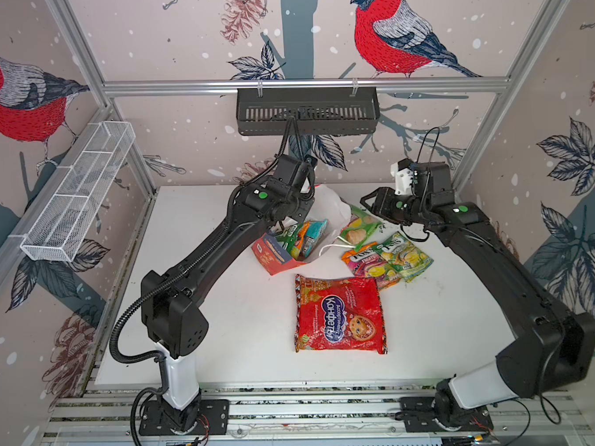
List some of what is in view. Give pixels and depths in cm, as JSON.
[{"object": "red snack bag", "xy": [342, 313], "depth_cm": 85.3}, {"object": "green yellow candy packet", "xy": [402, 253], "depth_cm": 99.0}, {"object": "black hanging basket", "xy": [311, 109], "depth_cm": 107.8}, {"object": "white wire mesh shelf", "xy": [57, 231], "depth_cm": 71.8}, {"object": "horizontal aluminium frame bar", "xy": [108, 86], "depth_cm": 94.3}]
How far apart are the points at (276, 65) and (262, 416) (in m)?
0.935
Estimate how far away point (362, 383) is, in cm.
81.7
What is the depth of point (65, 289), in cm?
82.1
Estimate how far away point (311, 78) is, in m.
0.969
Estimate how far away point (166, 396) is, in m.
0.629
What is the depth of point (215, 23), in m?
0.840
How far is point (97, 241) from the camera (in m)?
0.958
